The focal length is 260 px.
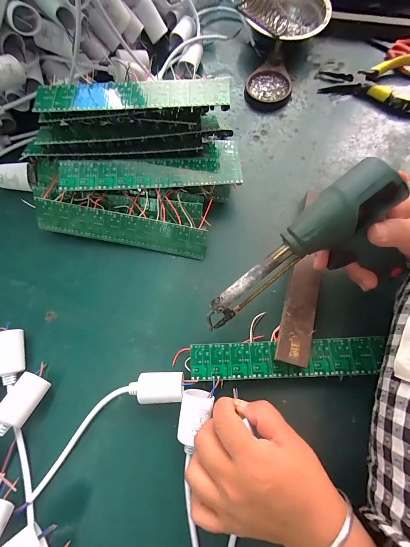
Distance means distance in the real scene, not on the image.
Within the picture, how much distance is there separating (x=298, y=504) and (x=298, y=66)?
0.519m

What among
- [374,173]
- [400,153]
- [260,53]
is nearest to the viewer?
[374,173]

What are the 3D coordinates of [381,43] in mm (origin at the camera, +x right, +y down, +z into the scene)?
(260, -338, 389)

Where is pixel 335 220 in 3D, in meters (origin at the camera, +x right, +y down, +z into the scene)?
(0.097, -0.040, 0.197)

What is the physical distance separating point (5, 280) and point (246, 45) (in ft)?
1.605

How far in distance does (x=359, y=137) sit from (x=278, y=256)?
10.64 inches

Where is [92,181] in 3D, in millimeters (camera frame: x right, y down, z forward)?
(-125, -103, 294)

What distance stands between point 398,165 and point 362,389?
0.292m

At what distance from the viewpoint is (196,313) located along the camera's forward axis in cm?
30.6

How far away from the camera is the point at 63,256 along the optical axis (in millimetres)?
328

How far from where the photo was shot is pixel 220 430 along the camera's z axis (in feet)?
0.683

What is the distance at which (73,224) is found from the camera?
0.316 meters

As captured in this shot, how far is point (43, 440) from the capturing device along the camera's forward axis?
0.870 ft

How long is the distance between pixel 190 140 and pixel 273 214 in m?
0.137

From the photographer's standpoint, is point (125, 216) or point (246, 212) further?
point (246, 212)

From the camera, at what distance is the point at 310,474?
203 millimetres

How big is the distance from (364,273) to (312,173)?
0.168 metres

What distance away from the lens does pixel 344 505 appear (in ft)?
0.667

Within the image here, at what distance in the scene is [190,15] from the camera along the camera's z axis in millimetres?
401

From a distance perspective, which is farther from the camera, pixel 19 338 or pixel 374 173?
pixel 19 338

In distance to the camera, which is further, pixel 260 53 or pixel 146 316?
pixel 260 53

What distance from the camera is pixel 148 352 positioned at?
29.2 centimetres

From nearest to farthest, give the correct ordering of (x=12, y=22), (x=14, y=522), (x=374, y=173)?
(x=374, y=173) < (x=14, y=522) < (x=12, y=22)
